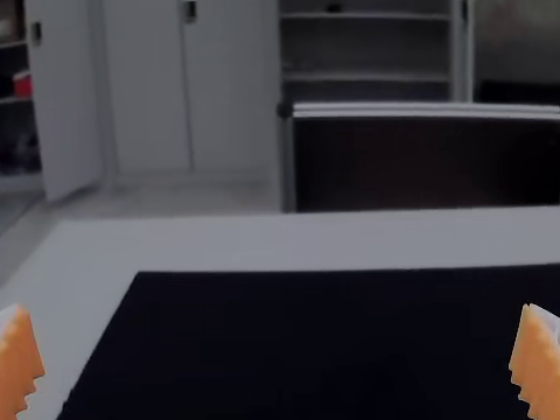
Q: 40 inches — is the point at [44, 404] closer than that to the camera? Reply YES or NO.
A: YES
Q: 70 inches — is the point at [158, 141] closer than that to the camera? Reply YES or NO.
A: NO
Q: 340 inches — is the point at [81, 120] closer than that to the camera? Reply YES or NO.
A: YES
